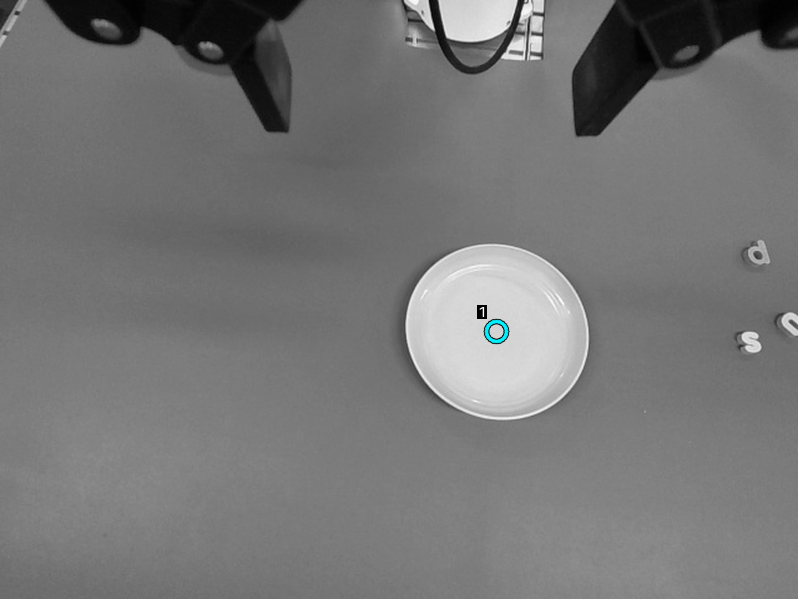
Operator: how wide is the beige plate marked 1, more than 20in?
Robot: no
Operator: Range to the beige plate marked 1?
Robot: 21.5in
